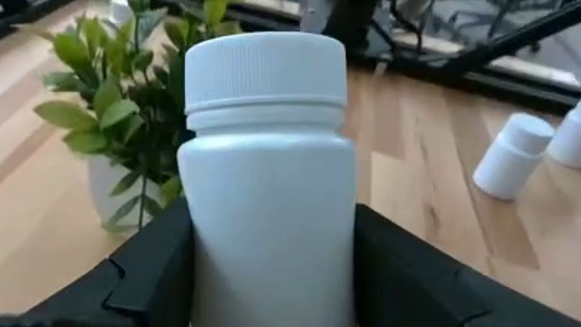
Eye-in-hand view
Operator: How far into the scene is the bottle seen at (267, 158), counting from the camera in centimeters?
Robot: It's about 8.7cm away.
Operator: From the bottle seen at (267, 158), how far is the white cap seen at (257, 66) in centimeters?
Robot: It's about 1.8cm.
Operator: What's the physical length of the white cap seen at (257, 66) in centimeters?
Robot: Approximately 3.3cm.
Operator: How wide does the white cap seen at (257, 66) measure in centimeters?
Robot: My estimate is 1.3cm.
Operator: how far away is the white cap seen at (257, 66) from the camera in this shot
[centimeters]
Robot: Somewhere near 8.9cm.
